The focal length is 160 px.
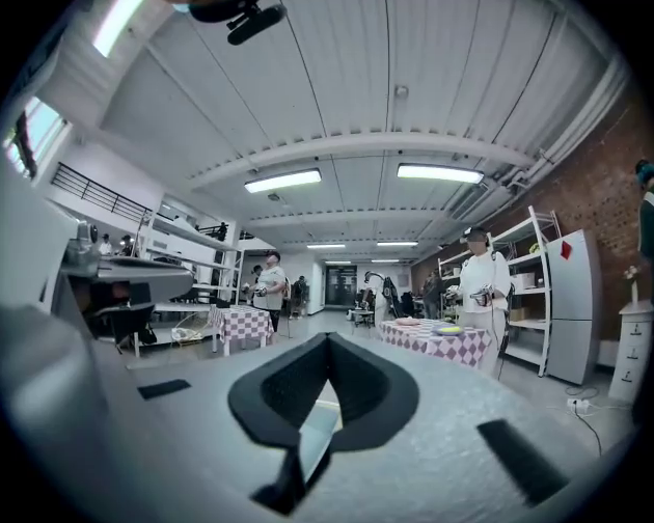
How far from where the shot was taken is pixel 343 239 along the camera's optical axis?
16.990 ft

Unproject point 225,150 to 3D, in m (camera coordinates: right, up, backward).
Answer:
(-1.541, 1.676, -1.837)

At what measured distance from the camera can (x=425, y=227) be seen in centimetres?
400.6

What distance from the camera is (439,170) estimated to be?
1.596 m

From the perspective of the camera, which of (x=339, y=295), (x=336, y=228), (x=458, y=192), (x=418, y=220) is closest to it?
(x=458, y=192)

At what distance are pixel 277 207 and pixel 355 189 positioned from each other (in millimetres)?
1914

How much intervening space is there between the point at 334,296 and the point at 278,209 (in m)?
3.611

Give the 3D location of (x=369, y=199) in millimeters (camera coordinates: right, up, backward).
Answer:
(896, 1317, -3144)

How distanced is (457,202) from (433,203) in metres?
0.525

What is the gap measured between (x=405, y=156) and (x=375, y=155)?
1.479ft

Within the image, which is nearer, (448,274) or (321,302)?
(448,274)

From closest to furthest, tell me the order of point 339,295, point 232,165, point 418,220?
point 232,165, point 418,220, point 339,295

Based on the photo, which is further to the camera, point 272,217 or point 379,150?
point 272,217

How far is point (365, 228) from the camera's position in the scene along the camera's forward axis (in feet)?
14.744

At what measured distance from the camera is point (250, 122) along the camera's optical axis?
1448mm

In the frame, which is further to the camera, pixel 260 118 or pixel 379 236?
pixel 379 236

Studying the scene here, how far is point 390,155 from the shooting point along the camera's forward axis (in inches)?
75.74

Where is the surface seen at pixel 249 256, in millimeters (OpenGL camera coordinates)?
(-3101, 182, -5913)

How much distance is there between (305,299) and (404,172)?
4859 millimetres

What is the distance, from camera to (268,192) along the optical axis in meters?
2.997

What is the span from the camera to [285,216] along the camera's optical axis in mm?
4064

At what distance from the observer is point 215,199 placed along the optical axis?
124.06 inches

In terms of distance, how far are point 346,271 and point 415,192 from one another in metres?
3.628
